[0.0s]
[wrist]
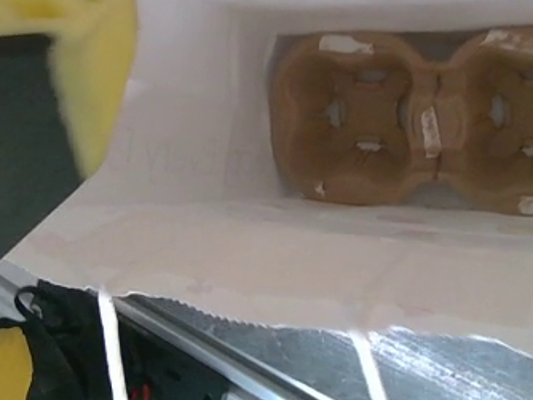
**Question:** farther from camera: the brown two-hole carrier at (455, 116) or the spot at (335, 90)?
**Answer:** The spot at (335, 90).

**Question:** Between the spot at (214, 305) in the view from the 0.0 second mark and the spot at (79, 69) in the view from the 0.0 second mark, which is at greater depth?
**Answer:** The spot at (214, 305) in the view from the 0.0 second mark.

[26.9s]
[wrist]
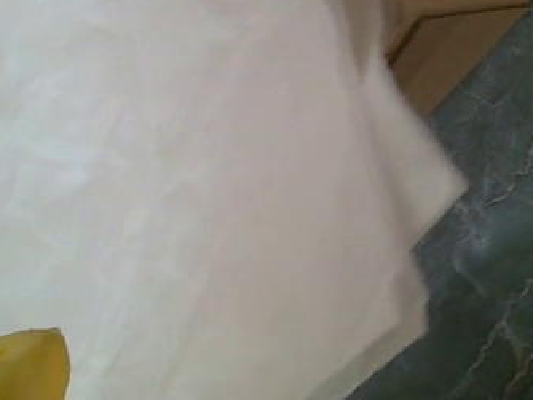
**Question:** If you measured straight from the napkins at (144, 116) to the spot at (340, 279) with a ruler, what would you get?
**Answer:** 9.6 cm.

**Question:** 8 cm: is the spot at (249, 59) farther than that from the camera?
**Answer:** Yep.

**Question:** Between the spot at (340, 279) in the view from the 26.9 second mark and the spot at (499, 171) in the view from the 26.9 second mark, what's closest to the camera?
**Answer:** The spot at (340, 279) in the view from the 26.9 second mark.

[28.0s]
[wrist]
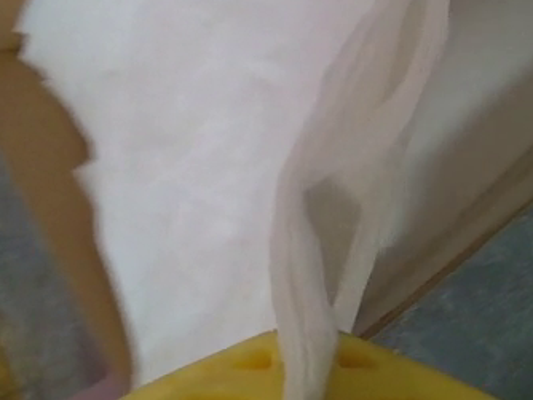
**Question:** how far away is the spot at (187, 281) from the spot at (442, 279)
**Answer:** 8.5 cm.

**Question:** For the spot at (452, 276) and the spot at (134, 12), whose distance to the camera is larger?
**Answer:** The spot at (134, 12).

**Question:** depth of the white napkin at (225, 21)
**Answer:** 20.0 cm.

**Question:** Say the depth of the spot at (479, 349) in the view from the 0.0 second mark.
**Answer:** 39.8 cm.

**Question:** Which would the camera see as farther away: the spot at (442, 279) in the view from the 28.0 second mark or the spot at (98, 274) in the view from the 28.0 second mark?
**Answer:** The spot at (98, 274) in the view from the 28.0 second mark.

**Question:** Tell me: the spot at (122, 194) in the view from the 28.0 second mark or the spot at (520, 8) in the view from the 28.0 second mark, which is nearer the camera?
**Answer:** The spot at (520, 8) in the view from the 28.0 second mark.

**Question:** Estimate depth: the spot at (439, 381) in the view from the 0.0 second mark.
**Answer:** 41.1 cm.

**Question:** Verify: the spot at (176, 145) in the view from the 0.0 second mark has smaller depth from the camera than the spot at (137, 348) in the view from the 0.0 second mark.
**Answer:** Yep.

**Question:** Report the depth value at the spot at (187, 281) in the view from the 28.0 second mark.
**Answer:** 22.0 cm.

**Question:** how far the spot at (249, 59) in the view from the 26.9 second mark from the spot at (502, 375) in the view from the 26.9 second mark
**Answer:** 10.5 cm.

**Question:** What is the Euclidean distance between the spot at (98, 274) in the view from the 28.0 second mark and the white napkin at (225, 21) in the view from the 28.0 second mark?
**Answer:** 12.1 cm.

